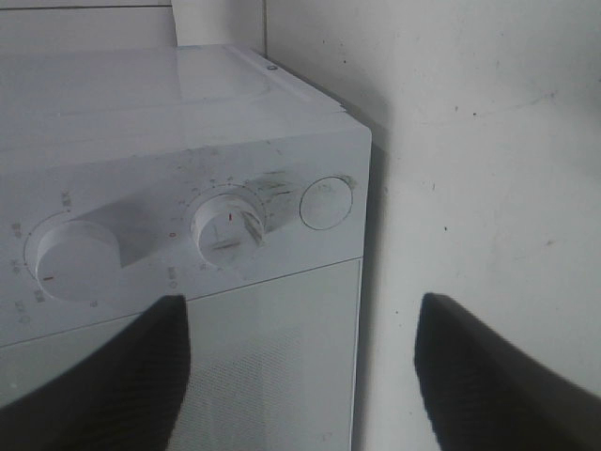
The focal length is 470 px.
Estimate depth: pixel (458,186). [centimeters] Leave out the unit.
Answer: 24
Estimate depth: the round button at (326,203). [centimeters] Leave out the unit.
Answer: 28
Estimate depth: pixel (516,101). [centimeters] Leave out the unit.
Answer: 19
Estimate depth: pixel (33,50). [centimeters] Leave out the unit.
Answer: 87
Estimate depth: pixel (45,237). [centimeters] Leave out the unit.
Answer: 23
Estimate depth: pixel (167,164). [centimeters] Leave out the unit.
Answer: 24
